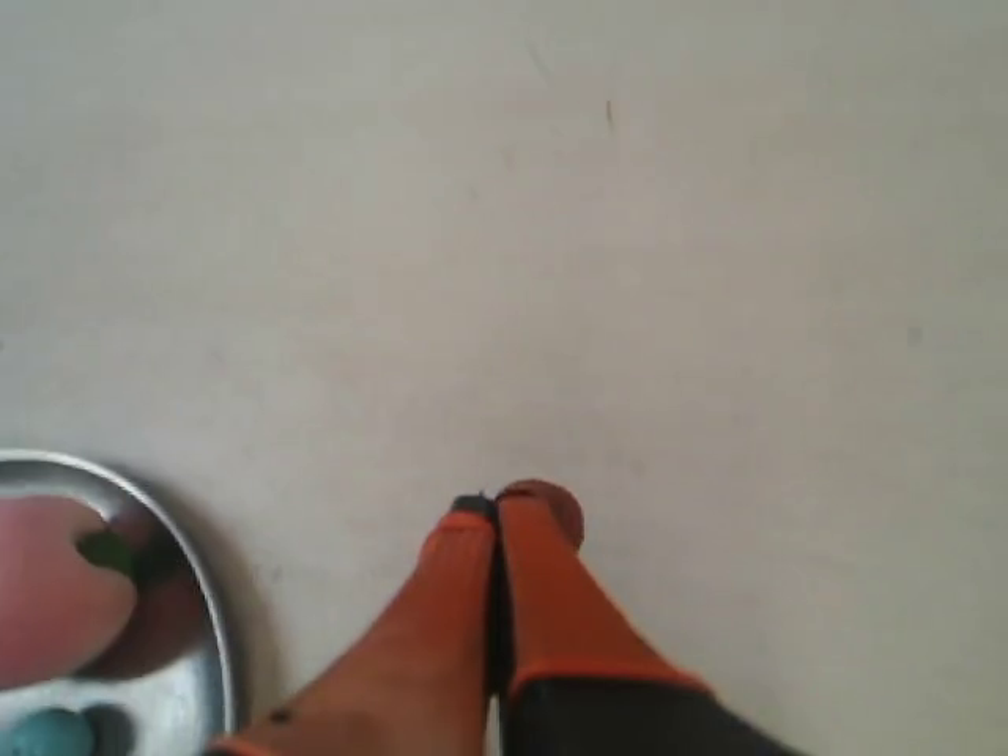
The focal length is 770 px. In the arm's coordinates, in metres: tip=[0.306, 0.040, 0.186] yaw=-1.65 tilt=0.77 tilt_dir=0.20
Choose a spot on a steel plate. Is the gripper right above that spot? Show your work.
Steel plate: at (199, 599)
Where the gripper would land: (621, 616)
Error right in the picture ≈ -0.185 m
Error up in the picture ≈ 0.007 m
Picture right, in the arm's axes = (cos(yaw), sin(yaw)) = (cos(-1.65), sin(-1.65)) = (-0.079, -0.997)
Picture up, in the arm's axes = (-sin(yaw), cos(yaw)) = (0.997, -0.079)
Move = error right · picture right + error up · picture up = -0.185 · (-0.079, -0.997) + 0.007 · (0.997, -0.079) = (0.022, 0.184) m
Goal = tip + move = (0.306, 0.040) + (0.022, 0.184) = (0.328, 0.224) m
Length of the move = √(0.022² + 0.184²) = 0.185 m
Lined up (within 0.02 m)? 0.185 ≥ 0.02, so no
